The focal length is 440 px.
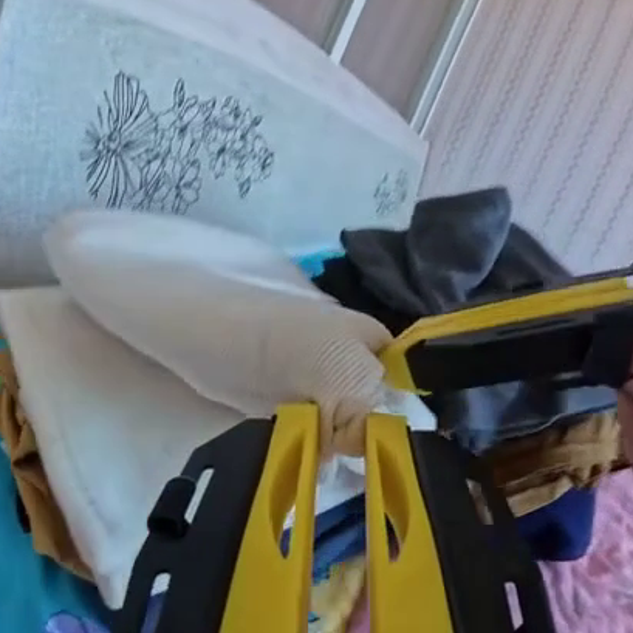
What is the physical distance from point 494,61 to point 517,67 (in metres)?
0.12

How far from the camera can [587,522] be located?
37.9 cm

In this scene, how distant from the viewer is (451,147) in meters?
2.09

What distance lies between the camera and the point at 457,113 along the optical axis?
2045mm

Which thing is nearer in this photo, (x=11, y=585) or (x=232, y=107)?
(x=11, y=585)

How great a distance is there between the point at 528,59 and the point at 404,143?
867 mm

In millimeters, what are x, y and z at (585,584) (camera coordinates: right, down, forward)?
(373, 355, 449)

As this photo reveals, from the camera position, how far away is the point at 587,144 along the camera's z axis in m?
1.79

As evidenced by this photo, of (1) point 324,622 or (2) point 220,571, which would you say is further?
(1) point 324,622

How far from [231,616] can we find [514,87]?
94.07 inches

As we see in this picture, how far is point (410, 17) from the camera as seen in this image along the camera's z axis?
149.6cm

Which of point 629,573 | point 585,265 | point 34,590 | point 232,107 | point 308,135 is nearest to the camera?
point 34,590

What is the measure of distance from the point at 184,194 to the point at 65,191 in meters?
0.24

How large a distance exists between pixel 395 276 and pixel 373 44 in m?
1.25

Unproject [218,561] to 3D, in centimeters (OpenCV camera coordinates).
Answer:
(-1.9, 4.3, 6.9)

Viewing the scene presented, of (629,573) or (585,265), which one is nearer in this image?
(629,573)

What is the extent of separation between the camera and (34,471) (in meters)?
0.27

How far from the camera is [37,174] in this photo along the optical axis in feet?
1.60

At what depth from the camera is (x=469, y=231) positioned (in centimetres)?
48.7

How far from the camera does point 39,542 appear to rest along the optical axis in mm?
246

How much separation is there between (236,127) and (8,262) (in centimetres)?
47.7

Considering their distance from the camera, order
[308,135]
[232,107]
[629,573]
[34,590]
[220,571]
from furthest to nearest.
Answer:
[308,135] > [232,107] > [629,573] > [34,590] > [220,571]

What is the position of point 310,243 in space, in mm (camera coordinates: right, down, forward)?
(-19, -209, 1255)
